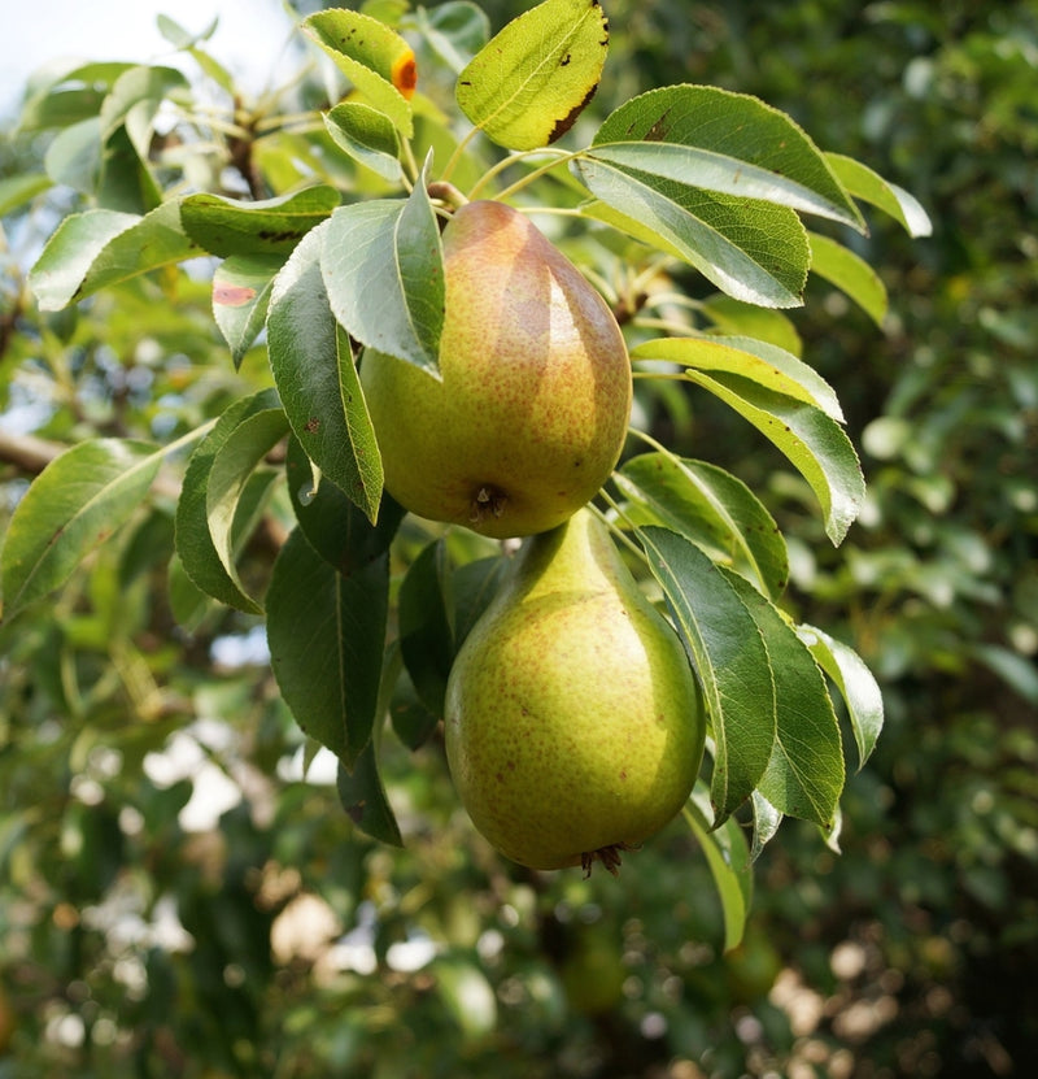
[INFO] the green pear seen at (572,706) grip opening: 6.9cm
[INFO] sensor-to-green leaf seen at (322,378) distance: 40.8cm
[INFO] length (the green leaf seen at (322,378)): 7.0cm
